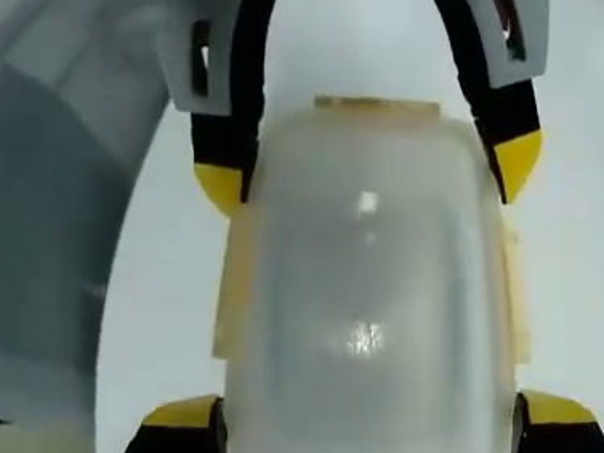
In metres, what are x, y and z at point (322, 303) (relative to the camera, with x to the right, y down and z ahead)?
(0.010, 0.039, 0.168)

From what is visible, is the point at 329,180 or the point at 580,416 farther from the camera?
the point at 329,180

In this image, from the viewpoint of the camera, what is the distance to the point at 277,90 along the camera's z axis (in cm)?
26.5

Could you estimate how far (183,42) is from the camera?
0.093 meters

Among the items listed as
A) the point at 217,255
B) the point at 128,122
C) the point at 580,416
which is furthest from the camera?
the point at 128,122

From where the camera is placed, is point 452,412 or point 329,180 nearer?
point 452,412

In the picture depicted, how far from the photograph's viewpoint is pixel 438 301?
0.528ft

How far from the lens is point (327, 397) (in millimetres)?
151

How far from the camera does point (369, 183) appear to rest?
0.615 feet

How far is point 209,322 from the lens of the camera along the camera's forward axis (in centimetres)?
19.7

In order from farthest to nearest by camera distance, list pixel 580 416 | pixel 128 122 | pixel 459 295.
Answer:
pixel 128 122 → pixel 459 295 → pixel 580 416

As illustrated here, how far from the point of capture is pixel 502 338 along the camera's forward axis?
14.9 cm

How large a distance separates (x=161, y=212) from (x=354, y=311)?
156 mm

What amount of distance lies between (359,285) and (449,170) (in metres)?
0.085

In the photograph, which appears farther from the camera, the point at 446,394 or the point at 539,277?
the point at 539,277

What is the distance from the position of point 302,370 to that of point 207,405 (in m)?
0.068

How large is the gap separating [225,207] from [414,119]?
0.408ft

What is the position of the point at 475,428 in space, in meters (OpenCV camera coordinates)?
(0.084, 0.104, 0.134)

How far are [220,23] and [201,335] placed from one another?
0.555ft

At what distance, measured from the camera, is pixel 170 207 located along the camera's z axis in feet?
0.765

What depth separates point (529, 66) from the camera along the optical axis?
7.9cm

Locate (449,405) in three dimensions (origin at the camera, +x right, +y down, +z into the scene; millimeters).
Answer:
(70, 91, 141)

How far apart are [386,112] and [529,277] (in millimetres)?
141
